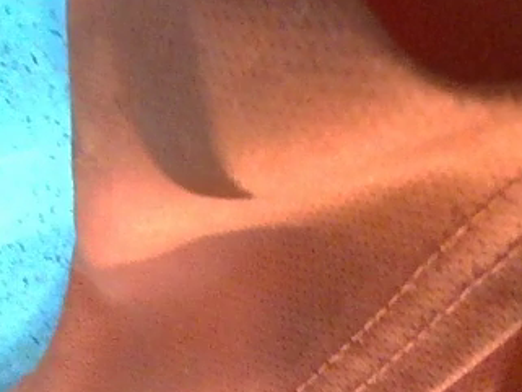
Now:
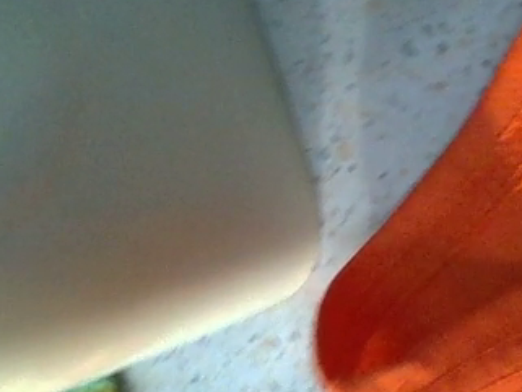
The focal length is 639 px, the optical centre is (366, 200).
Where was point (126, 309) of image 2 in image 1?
out of view
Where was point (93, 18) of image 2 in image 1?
out of view
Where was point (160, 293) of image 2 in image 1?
out of view
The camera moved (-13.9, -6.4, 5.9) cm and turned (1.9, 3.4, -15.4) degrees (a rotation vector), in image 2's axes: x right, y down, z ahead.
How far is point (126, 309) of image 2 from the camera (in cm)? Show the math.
Same point in image 1: out of view, so can't triangulate
Depth by eye ≈ 11.6 cm
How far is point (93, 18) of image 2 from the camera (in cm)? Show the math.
Same point in image 1: out of view, so can't triangulate
Depth by eye ≈ 12.0 cm
